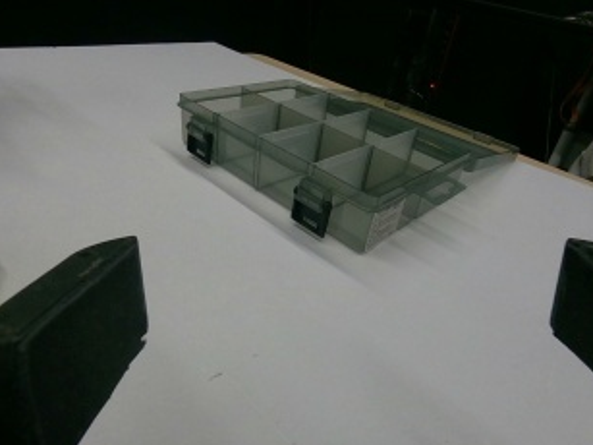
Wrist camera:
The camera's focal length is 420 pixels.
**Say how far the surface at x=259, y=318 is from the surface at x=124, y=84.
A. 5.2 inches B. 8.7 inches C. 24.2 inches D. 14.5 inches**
D. 14.5 inches

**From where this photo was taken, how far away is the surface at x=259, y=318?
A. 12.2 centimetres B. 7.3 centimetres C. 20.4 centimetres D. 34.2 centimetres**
C. 20.4 centimetres

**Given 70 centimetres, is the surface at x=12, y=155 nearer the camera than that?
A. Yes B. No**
A. Yes

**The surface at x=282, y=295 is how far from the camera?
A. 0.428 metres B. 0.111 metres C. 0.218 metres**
C. 0.218 metres

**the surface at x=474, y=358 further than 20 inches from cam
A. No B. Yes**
A. No

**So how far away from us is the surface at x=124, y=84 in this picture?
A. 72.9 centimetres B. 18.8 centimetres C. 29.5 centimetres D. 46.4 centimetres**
D. 46.4 centimetres

